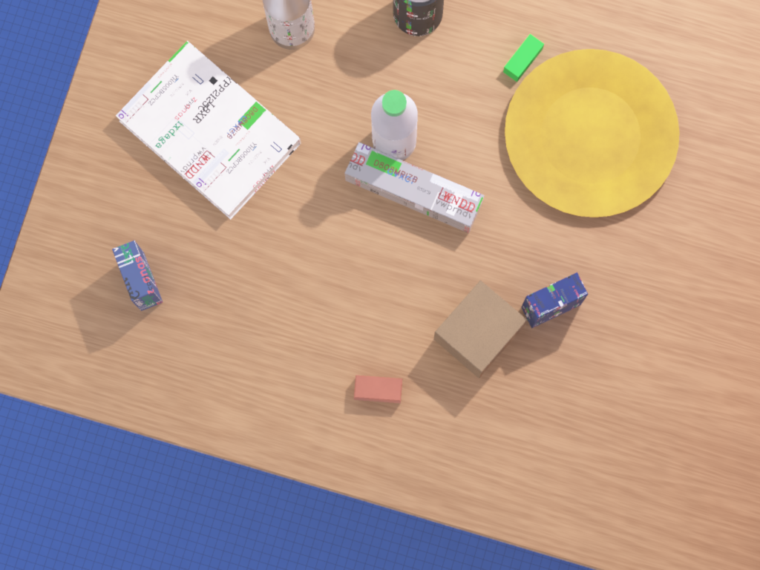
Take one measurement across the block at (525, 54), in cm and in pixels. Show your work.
Actual size ≈ 6.2 cm
Endpoints: (509, 76), (537, 39)
Size in pixels = √((537 − 509)² + (76 − 39)²) = 46 px
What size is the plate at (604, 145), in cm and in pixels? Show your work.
Actual size ≈ 22.6 cm
Endpoints: (531, 71), (652, 193)
Size in pixels = √((652 − 531)² + (193 − 71)²) = 172 px
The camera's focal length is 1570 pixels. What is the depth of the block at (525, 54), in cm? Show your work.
Distance = focal length × actual size / size in pixels = 1570 × 6.2 / 46 = 211.6 cm
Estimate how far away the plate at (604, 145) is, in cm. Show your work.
Distance = focal length × actual size / size in pixels = 1570 × 22.6 / 172 = 206.3 cm
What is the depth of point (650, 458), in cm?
200.5
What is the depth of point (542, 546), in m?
1.987
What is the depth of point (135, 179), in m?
2.079
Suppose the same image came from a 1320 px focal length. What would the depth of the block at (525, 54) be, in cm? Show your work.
Distance = focal length × actual size / size in pixels = 1320 × 6.2 / 46 = 177.9 cm
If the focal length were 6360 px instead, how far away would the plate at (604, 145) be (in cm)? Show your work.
Distance = focal length × actual size / size in pixels = 6360 × 22.6 / 172 = 835.7 cm
